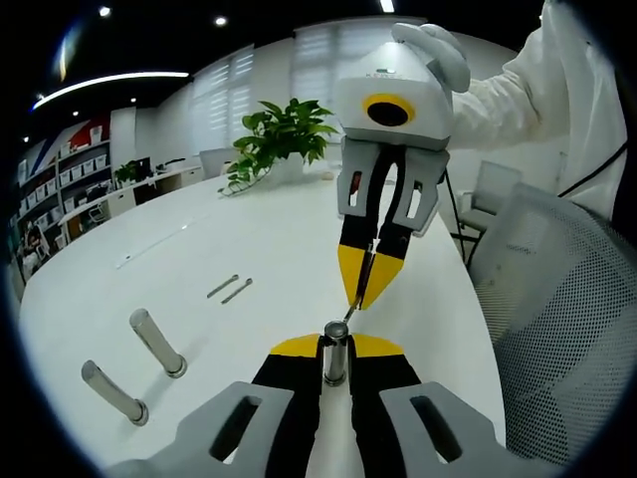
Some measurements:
Operator: Depth to the surface at (164, 275), please. In cm, please. Format: JSON
Robot: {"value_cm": 24.3}
Operator: What's the range from the camera to the held pin located at (335, 357)? In cm, please. Format: JSON
Robot: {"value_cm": 12.0}
Operator: I'm checking: the surface at (421, 115) further than 6cm from the camera? Format: JSON
Robot: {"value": true}
Operator: Next, the distance between the surface at (177, 221) and the held pin located at (335, 357). In cm, please. Format: JSON
Robot: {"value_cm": 54.4}
Operator: For this image, determine the depth of the surface at (177, 221). In cm, please. Format: JSON
Robot: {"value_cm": 45.0}
Operator: Tell me the distance from the camera to the surface at (189, 175). In cm, please. Format: JSON
Robot: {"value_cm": 252.6}
Operator: I need to know which of the surface at (213, 158) and the surface at (398, 329) is farther from the camera. Format: JSON
Robot: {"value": "surface at (213, 158)"}
Operator: Could you check if the surface at (185, 320) is closer to the camera than 10cm? Format: JSON
Robot: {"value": false}
